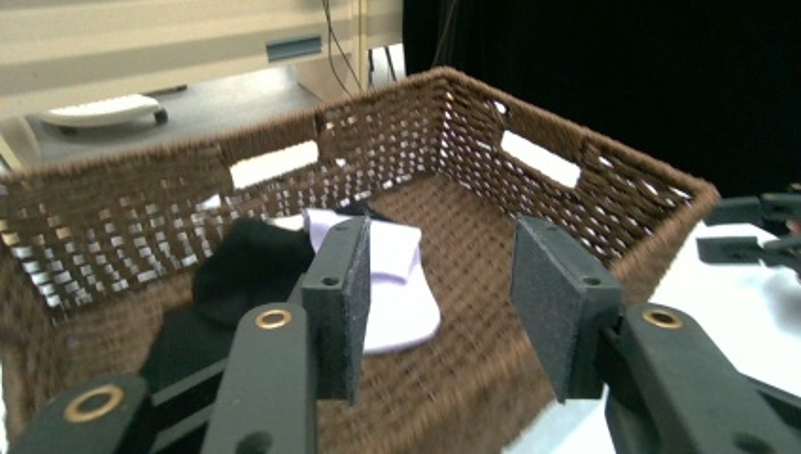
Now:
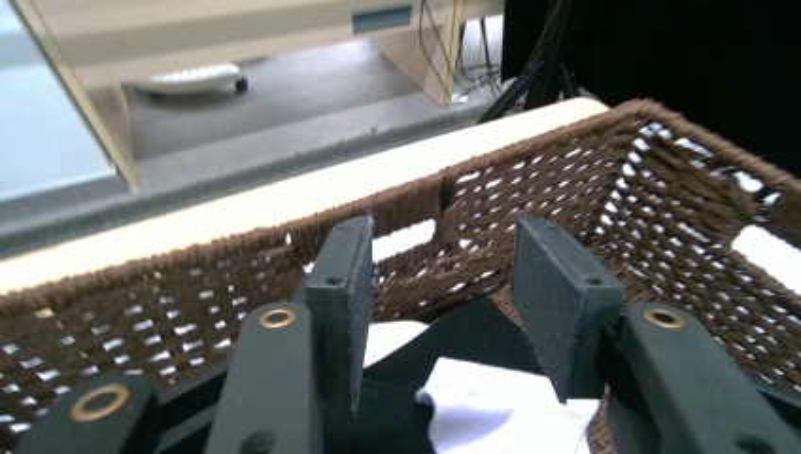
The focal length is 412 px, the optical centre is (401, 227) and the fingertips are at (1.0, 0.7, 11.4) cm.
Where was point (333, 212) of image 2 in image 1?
[244, 128]
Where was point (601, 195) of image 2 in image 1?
[435, 134]
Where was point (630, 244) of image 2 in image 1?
[458, 166]
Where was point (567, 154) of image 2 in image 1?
[400, 101]
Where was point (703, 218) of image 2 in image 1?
[485, 134]
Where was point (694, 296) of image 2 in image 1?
[493, 188]
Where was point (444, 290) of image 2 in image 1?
[329, 195]
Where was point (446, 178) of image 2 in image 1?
[317, 111]
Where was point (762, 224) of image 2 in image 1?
[508, 128]
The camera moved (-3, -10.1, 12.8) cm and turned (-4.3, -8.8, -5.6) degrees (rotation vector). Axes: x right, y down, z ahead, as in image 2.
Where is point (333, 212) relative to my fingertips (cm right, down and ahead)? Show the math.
Match in image 1: (244, 128)
Lens distortion: small
Without the rotation = (244, 128) rotated by (4.3, 8.8, 5.6) degrees = (322, 88)
Parallax in y = 88 − 212 = -124 px
Pixels from centre = 88 − 227 = -139 px
Depth = (focal length × move down − pixels from centre × move ahead) / parallax = (412 × (-10.1) − (-139) × 12.8) / (-124) = (-4161.2 − (-1779.2)) / (-124) = -2382 / (-124) = 19.2 cm
Right of the camera = (x − centre x) × depth / focal length = (333 − 401) × 19.2 / 412 = -3.2 cm
Down from the camera = (y − centre y) × depth / focal length = (212 − 227) × 19.2 / 412 = -0.7 cm
From the fingertips = (right, down, depth) − fingertips = (-3.2, -0.7, 19.2) − (1.0, 0.7, 11.4) = (-4.2, -1.4, 7.8) cm
If I closed now, would that point be between the fingertips? no
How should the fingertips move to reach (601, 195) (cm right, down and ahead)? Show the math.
Match in image 1: (435, 134)
Lens distortion: small
Without the rotation = (435, 134) rotated by (4.3, 8.8, 5.6) degrees = (512, 105)
Parallax in y = 105 − 195 = -90 px
Pixels from centre = 105 − 227 = -122 px
Depth = (focal length × move down − pixels from centre × move ahead) / parallax = (412 × (-10.1) − (-122) × 12.8) / (-90) = (-4161.2 − (-1561.6)) / (-90) = -2599.6 / (-90) = 28.9 cm
Right of the camera ≈ 14.2 cm
Down from the camera ≈ -2.2 cm
From the fingertips = (right, down, depth) − fingertips = (14.2, -2.2, 28.9) − (1.0, 0.7, 11.4) = (13.2, -2.9, 17.5) cm
If I closed now, would that point be between the fingertips? no
